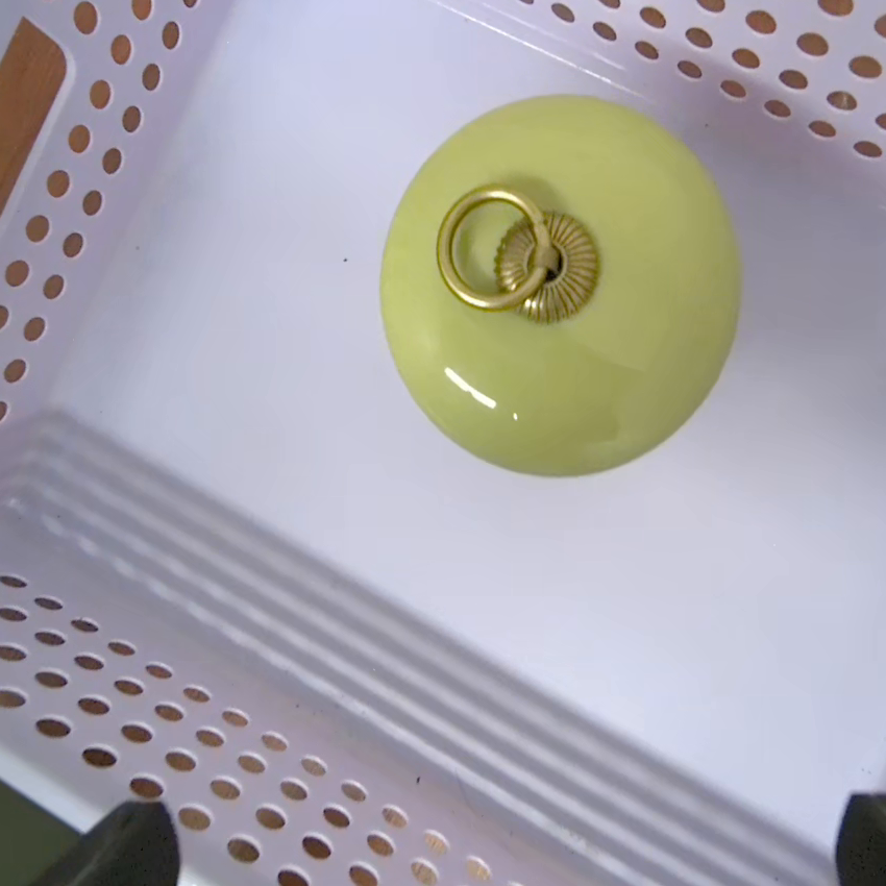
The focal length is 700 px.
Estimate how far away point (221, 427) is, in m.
0.246
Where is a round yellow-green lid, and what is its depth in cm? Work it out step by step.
Pixel: (561, 383)
Endpoints: (560, 96), (560, 474)
Apparent size = 474 - 96 = 378 px
Real size ≈ 7.7 cm
Depth = focal length · real size / apparent size = 700 · 7.7 / 378 = 14.3 cm
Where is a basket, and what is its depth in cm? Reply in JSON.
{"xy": [498, 717], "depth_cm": 23.4}
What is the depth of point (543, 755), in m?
0.232
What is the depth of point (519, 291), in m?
0.142
